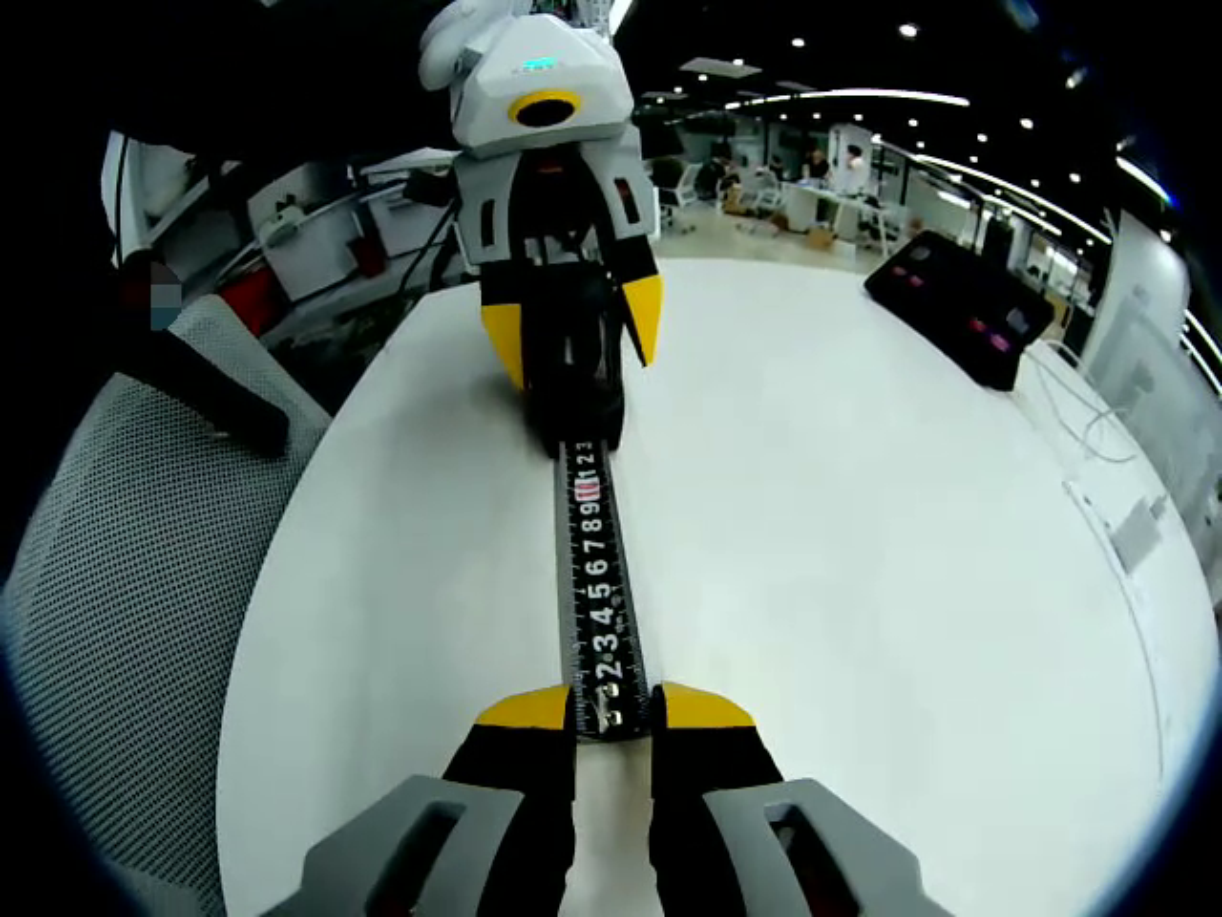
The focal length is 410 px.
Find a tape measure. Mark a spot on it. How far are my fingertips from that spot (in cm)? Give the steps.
Where the fingertips would meet: at (628, 671), depth ≈ 12.5 cm
Tape measure: at (604, 660), depth ≈ 12.4 cm
Forward = object depth − fingertip depth = 12.4 − 12.5 = -0.1 cm
Right of the fingertips ≈ -0.8 cm
Down from the fingertips ≈ -0.5 cm
Total distance = √(forward² + right² + down²) = √((-0.1)² + (-0.8)² + (-0.5)²) = 0.9 cm
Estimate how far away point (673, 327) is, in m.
0.309
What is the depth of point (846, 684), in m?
0.116
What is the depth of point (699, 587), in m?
0.149
